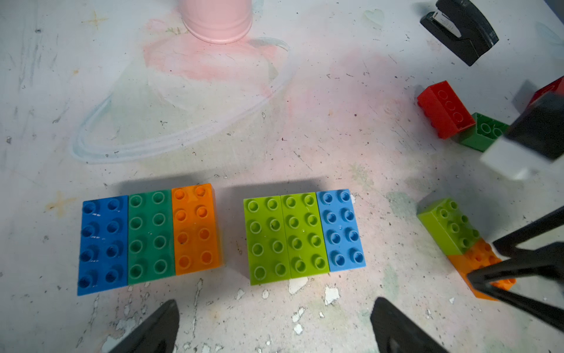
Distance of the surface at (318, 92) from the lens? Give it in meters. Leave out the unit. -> 0.254
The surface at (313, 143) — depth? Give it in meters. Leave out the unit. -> 0.232
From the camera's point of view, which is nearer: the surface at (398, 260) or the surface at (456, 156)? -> surface at (398, 260)
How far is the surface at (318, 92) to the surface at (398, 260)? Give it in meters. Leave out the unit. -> 0.205
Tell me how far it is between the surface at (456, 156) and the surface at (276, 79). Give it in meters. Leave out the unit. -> 0.248
